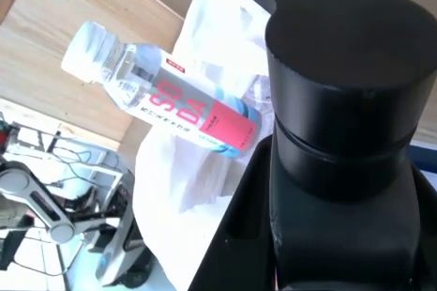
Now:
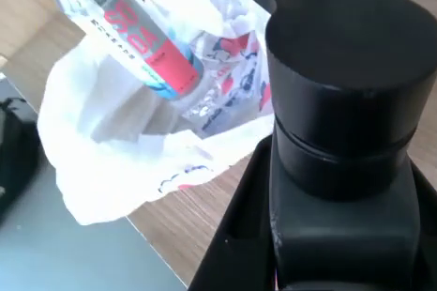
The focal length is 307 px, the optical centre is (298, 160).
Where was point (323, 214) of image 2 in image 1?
moved
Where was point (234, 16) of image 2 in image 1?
hidden
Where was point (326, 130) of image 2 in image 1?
on the gripper
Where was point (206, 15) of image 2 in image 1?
[254, 57]
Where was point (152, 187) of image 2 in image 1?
hidden
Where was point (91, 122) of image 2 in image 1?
[177, 192]
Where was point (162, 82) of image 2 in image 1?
[222, 144]
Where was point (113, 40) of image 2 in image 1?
[166, 120]
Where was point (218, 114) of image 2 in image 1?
hidden
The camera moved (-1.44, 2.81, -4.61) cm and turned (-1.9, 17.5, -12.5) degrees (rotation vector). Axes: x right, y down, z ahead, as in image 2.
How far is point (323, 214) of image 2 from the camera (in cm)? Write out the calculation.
Match in image 1: it moved, so can't triangulate
Estimated depth ~ 7.4 cm
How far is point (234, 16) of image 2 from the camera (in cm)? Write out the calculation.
Match in image 1: hidden, so can't triangulate
Estimated depth ~ 34.4 cm
